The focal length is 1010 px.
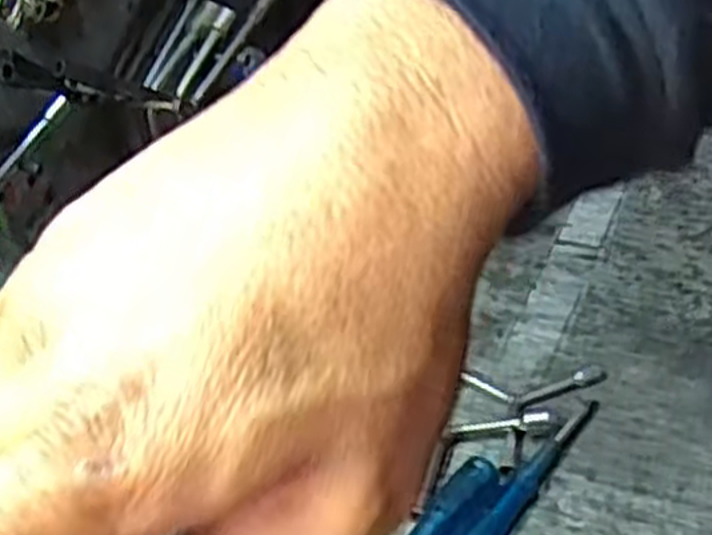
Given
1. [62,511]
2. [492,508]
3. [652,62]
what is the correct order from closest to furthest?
1. [62,511]
2. [652,62]
3. [492,508]

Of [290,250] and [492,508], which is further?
[492,508]

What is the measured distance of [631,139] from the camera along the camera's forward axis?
209mm

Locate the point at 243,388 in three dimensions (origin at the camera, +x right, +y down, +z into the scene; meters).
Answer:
(-0.020, 0.021, 0.176)

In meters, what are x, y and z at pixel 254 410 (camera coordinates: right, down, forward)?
(-0.018, 0.025, 0.176)

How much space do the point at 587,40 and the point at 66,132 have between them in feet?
1.977

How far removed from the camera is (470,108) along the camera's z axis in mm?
187

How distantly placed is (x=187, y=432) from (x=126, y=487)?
0.047 feet

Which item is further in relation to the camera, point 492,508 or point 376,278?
point 492,508

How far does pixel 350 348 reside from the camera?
0.183 metres

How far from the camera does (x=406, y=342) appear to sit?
18.7cm

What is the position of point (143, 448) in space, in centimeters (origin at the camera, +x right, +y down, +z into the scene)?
(-3.7, 3.2, 17.4)

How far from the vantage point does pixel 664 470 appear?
69.5cm

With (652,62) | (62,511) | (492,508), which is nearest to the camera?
(62,511)

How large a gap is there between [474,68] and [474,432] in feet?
1.842

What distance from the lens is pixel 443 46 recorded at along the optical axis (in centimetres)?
18.9

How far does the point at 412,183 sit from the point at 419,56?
2.5 centimetres

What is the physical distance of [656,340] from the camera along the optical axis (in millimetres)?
811

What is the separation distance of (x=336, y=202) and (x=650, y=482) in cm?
56.4

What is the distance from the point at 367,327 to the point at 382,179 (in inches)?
1.06

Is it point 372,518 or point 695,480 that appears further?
point 695,480

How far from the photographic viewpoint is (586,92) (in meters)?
0.191

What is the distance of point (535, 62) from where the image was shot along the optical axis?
18.9 centimetres
